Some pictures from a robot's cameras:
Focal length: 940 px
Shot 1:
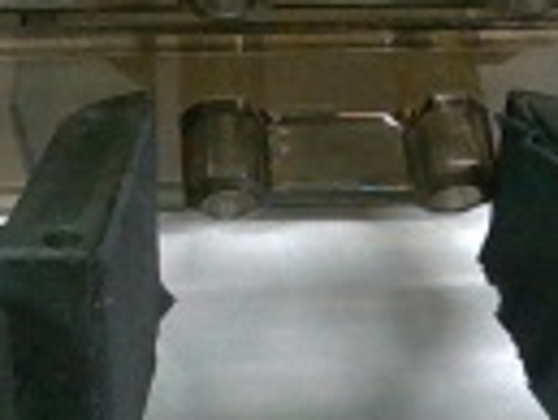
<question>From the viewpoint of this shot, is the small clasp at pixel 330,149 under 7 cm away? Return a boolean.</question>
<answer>false</answer>
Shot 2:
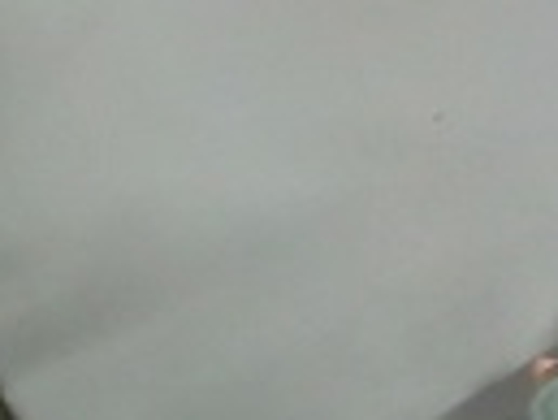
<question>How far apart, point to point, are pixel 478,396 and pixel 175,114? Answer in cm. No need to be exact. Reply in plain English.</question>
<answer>Taking depth into account, pixel 478,396 and pixel 175,114 are 10 cm apart.</answer>
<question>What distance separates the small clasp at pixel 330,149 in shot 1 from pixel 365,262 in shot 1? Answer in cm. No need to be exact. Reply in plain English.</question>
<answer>The 3D distance between the small clasp at pixel 330,149 in shot 1 and pixel 365,262 in shot 1 comes to 3 cm.</answer>
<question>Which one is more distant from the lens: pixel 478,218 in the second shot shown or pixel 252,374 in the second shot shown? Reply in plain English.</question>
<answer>In terms of distance to the camera, between pixel 478,218 in the second shot shown and pixel 252,374 in the second shot shown the larger belongs to pixel 478,218 in the second shot shown.</answer>
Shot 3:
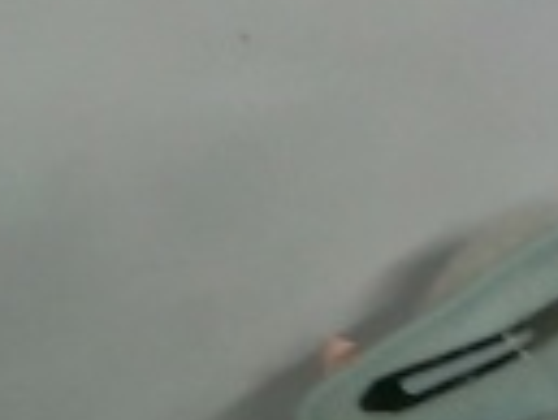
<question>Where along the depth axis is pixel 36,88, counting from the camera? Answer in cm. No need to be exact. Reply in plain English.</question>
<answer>The depth of pixel 36,88 is 18 cm.</answer>
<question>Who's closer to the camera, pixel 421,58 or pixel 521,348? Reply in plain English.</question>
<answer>Of pixel 521,348 and pixel 421,58, the one nearer the lens is pixel 521,348.</answer>
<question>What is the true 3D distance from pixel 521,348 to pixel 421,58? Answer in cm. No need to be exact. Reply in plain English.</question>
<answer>The real-world distance between pixel 521,348 and pixel 421,58 is approximately 9 cm.</answer>
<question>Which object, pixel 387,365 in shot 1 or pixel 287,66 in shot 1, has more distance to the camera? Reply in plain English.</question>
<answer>When pixel 387,365 in shot 1 and pixel 287,66 in shot 1 are compared by camera distance, the farther is pixel 387,365 in shot 1.</answer>
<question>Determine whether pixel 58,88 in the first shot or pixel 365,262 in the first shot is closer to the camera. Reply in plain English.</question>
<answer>The nearer to the camera, of pixel 58,88 in the first shot and pixel 365,262 in the first shot, is pixel 58,88 in the first shot.</answer>
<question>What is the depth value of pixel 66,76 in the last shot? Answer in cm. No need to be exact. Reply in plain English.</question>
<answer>From where the picture was taken, pixel 66,76 in the last shot is about 18 cm away.</answer>
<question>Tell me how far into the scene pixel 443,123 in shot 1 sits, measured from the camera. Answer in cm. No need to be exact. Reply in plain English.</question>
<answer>From the look of it, pixel 443,123 in shot 1 is 9 cm from the camera.</answer>
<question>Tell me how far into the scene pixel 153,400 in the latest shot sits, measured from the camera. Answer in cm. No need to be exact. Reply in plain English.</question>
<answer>The estimated depth of pixel 153,400 in the latest shot from the camera is 15 cm.</answer>
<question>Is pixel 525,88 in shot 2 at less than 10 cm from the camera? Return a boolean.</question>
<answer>false</answer>
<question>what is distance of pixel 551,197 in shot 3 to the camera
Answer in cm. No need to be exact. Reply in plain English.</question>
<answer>The depth of pixel 551,197 in shot 3 is 19 cm.</answer>
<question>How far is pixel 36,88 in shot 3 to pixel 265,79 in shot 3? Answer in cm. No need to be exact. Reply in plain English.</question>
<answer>The distance from pixel 36,88 in shot 3 to pixel 265,79 in shot 3 is 5 cm.</answer>
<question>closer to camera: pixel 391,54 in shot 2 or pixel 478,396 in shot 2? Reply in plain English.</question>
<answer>From the camera's viewpoint, the closer of pixel 391,54 in shot 2 and pixel 478,396 in shot 2 is pixel 478,396 in shot 2.</answer>
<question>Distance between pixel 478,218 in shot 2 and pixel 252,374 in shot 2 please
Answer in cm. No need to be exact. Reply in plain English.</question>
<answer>Pixel 478,218 in shot 2 and pixel 252,374 in shot 2 are 7 cm apart.</answer>
